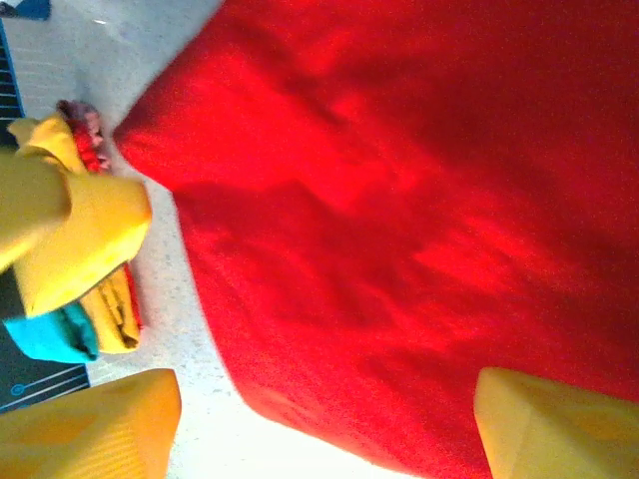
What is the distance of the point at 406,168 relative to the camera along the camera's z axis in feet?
0.43

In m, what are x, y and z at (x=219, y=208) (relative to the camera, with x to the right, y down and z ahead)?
(-0.051, -0.018, 0.198)

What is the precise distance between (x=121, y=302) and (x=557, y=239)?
374mm

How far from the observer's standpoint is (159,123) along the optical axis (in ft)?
0.61

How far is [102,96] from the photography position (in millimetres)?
360

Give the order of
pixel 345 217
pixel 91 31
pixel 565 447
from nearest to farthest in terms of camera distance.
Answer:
pixel 565 447 → pixel 345 217 → pixel 91 31

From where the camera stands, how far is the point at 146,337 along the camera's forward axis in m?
0.41

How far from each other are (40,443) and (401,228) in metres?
0.11

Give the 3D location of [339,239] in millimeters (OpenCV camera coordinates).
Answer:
(8, -1, 159)

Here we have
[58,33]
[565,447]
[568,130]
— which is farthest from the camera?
[58,33]

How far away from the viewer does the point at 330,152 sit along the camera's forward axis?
149 millimetres

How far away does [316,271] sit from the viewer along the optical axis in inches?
6.66

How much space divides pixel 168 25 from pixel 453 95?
0.741 feet

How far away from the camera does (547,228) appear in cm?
10.8

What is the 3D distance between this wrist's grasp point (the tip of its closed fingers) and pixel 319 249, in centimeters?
8.0

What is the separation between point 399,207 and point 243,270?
0.303ft

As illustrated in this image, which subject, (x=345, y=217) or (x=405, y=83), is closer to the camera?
(x=405, y=83)

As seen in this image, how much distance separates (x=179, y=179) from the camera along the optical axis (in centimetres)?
20.2

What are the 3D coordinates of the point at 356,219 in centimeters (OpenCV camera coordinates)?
(1.4, -0.9, 15.2)

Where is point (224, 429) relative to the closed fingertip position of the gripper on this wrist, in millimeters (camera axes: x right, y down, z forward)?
(-83, 122, 234)

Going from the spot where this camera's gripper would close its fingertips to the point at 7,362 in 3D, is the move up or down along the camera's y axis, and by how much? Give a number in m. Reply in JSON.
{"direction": "down", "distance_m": 0.155}

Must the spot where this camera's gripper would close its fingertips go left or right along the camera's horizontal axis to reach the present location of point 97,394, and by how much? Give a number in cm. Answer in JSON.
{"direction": "left", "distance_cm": 4.5}

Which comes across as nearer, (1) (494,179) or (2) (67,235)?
(1) (494,179)

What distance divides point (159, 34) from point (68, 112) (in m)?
0.16

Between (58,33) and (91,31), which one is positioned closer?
(91,31)

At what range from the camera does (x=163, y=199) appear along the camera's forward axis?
1.036 feet

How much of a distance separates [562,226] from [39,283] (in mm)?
170
